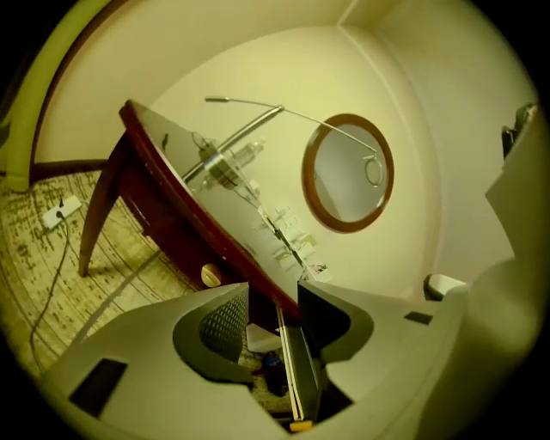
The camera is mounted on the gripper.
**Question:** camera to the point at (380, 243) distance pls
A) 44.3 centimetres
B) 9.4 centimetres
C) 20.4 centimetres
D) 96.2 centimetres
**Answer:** D)

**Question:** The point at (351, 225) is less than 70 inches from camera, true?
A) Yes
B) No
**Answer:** A)

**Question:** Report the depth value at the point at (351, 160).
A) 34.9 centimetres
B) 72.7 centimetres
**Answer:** B)

